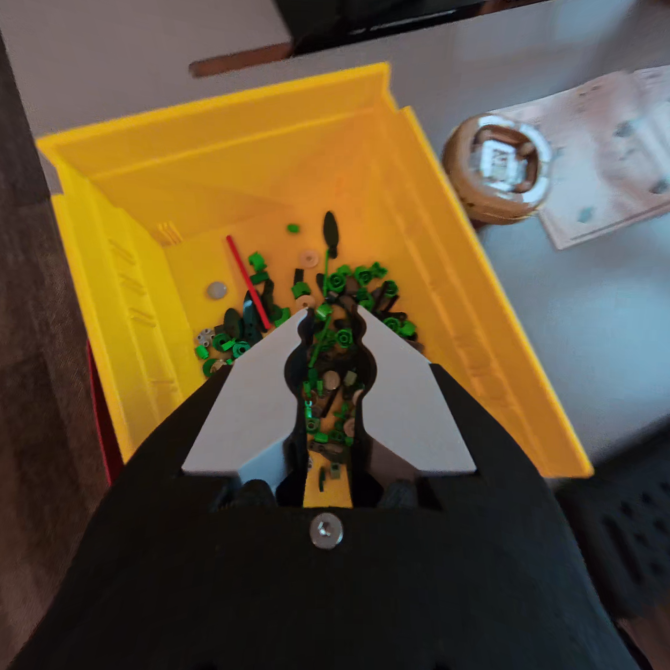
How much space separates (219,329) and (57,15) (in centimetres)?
36.8

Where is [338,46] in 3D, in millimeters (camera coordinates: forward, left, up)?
(316, -4, 324)

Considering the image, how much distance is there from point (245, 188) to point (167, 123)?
0.07 metres

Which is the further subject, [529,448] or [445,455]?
[529,448]

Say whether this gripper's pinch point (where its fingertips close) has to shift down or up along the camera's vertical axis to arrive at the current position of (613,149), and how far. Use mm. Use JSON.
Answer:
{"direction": "up", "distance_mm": 198}

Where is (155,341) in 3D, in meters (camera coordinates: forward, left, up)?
(0.182, 0.116, -0.004)

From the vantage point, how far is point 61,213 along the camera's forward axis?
0.15m

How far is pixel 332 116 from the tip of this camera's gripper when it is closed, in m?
0.15

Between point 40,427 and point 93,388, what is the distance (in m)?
0.41

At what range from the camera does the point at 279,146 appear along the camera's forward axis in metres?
0.21

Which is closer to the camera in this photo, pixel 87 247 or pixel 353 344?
pixel 87 247

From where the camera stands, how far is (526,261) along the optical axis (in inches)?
11.35

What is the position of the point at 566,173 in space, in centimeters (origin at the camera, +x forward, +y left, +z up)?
(31.2, -25.7, 18.0)

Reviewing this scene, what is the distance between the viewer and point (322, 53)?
0.31 metres

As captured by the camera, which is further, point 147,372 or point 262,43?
point 262,43

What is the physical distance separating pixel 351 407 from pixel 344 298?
94mm

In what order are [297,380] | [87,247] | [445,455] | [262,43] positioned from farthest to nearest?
[262,43], [87,247], [297,380], [445,455]

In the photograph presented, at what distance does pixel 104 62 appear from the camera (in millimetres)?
279

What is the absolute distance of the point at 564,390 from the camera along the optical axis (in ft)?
0.88

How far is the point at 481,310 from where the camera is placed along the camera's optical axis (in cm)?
17.9

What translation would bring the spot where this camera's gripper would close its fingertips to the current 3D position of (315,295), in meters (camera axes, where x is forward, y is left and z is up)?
(0.103, 0.017, 0.022)

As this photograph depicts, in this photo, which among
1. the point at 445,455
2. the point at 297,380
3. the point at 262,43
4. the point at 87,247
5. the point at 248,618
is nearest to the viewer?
the point at 248,618

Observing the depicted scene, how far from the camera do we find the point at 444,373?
0.297 feet

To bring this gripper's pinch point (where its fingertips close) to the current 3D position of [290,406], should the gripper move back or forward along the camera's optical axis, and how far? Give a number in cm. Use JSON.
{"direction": "back", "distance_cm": 7.3}

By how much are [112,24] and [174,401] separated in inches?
15.59

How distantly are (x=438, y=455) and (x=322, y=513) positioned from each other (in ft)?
0.10

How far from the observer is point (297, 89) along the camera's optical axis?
0.577 feet
